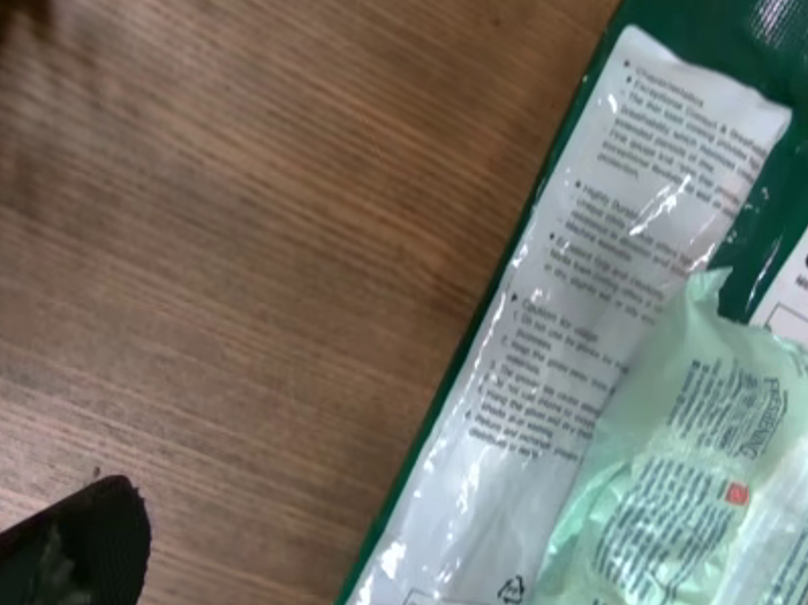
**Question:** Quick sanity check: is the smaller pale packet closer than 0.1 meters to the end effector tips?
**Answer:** yes

